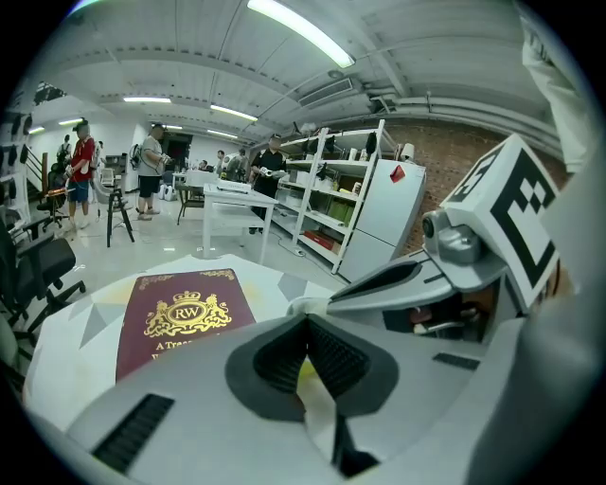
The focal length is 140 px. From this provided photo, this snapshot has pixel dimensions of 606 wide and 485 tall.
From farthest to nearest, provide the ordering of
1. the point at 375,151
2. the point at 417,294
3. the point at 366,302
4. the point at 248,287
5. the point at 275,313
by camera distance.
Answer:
1. the point at 375,151
2. the point at 248,287
3. the point at 275,313
4. the point at 366,302
5. the point at 417,294

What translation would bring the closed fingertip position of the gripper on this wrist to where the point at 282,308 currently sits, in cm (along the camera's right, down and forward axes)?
(-4.2, 5.9, 12.2)

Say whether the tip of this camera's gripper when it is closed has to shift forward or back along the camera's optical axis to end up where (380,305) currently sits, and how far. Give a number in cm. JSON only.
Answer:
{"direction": "back", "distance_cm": 2.0}

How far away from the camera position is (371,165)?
4.490 ft

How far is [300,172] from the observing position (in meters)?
2.329

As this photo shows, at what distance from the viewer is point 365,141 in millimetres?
1575

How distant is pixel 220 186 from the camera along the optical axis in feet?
3.245

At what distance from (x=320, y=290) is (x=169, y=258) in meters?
1.738

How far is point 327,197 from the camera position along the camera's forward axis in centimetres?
246.8

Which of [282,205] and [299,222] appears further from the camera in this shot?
[282,205]

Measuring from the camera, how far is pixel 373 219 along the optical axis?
1.453 m

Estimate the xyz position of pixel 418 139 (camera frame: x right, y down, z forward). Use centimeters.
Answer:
(159.2, -142.9, 138.3)

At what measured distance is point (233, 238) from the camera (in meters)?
2.084

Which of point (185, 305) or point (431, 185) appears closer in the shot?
point (185, 305)

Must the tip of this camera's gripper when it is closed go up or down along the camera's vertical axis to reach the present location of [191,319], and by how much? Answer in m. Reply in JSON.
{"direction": "down", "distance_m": 0.031}

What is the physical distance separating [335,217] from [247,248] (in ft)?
4.482

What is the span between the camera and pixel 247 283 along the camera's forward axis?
26.8 cm

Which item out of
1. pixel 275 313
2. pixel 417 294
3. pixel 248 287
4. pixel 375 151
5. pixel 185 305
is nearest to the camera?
pixel 417 294

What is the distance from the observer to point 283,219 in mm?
2663

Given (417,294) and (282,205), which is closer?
(417,294)

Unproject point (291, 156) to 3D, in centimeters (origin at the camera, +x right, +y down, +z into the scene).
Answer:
(-27.3, -207.4, 310.6)

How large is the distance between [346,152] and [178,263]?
2782mm

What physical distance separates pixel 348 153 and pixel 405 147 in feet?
3.618

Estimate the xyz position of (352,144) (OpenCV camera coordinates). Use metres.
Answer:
(0.752, -1.485, 1.828)

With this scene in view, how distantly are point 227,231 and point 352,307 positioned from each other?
8.241 feet

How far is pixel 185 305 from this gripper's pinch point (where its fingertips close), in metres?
0.151

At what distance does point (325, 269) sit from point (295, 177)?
1.696m
